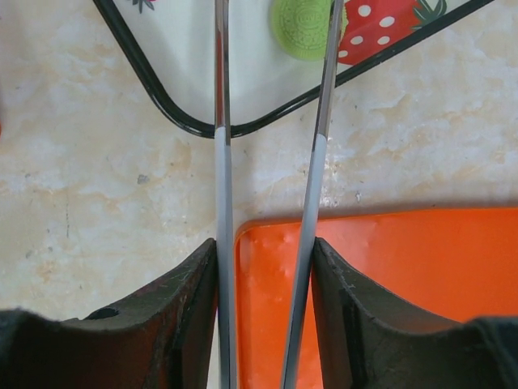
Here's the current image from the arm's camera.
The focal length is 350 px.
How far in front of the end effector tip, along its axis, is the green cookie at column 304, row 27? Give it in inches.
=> About 4.9 in.
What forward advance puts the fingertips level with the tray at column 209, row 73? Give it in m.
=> About 0.110 m.
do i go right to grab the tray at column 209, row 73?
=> No.
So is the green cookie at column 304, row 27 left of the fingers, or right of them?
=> Right.
